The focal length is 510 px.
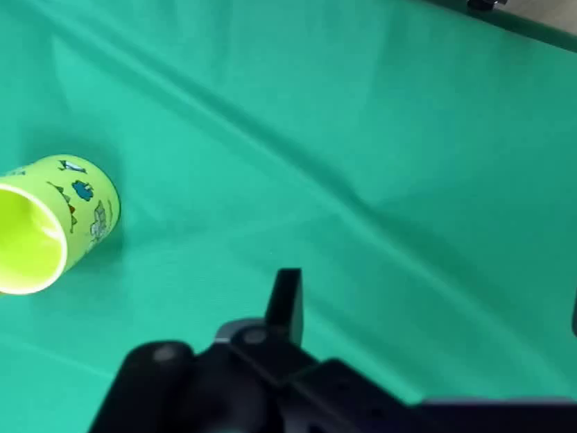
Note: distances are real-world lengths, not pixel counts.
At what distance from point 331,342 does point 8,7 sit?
398 millimetres

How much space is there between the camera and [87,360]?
0.54 metres

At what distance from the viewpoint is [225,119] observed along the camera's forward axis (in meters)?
0.44

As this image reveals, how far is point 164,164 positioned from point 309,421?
0.40 m

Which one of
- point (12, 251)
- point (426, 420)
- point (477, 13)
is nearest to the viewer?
point (426, 420)

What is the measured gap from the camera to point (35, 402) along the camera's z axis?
22.36 inches

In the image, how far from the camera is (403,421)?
0.08m

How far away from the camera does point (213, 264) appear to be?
49.0 cm

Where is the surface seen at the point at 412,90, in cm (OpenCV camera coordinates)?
(10.5, -10.6, 42.0)

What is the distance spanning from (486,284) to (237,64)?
0.30 metres

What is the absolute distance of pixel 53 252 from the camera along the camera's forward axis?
46.4cm

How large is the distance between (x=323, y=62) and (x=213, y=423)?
354mm

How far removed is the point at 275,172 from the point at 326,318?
0.15 metres

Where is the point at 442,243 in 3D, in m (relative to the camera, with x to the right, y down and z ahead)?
(0.144, 0.025, 0.461)

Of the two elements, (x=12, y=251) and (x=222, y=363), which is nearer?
(x=222, y=363)

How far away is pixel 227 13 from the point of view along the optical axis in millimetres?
416

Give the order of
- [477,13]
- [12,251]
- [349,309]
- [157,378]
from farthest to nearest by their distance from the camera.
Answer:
[349,309] → [12,251] → [477,13] → [157,378]

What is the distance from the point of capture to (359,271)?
0.48 meters

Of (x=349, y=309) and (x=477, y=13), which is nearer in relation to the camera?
(x=477, y=13)

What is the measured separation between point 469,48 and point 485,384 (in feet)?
1.10

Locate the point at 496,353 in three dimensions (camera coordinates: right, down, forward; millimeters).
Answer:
(211, 140, 495)

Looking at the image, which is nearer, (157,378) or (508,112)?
(157,378)

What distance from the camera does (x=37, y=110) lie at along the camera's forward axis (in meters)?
0.46
